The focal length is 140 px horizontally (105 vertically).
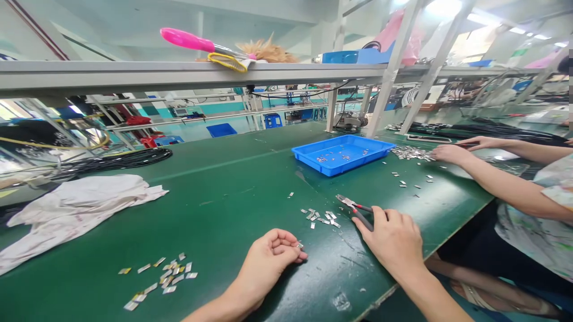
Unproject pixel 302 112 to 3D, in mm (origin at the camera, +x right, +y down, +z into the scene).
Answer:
(492, -1990, 4366)

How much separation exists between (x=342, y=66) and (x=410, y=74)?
1.471 feet

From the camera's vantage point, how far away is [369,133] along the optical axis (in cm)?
74.1

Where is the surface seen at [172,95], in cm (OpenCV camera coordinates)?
(-196.7, -148.3, 236.6)

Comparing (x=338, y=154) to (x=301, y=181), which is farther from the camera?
(x=338, y=154)

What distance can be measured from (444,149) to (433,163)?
0.078 m

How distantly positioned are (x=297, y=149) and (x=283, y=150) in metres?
0.131

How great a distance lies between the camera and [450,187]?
1.302 feet

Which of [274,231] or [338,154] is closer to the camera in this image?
[274,231]

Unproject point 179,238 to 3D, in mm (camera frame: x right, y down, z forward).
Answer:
(-246, 239, 317)

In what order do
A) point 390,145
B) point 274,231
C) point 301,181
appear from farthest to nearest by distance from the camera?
point 390,145, point 301,181, point 274,231

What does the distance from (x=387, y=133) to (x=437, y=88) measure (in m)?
1.259

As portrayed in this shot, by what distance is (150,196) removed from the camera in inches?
17.21

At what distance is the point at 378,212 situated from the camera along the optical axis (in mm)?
282

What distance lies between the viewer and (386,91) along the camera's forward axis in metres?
0.590

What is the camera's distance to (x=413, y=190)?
0.393 meters

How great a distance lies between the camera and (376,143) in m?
0.657

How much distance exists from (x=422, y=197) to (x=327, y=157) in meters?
0.341

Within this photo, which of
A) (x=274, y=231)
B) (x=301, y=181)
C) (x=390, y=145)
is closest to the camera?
(x=274, y=231)

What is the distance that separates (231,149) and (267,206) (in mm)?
555

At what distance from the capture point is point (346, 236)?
0.281 metres

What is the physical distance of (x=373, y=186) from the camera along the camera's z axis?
1.371ft
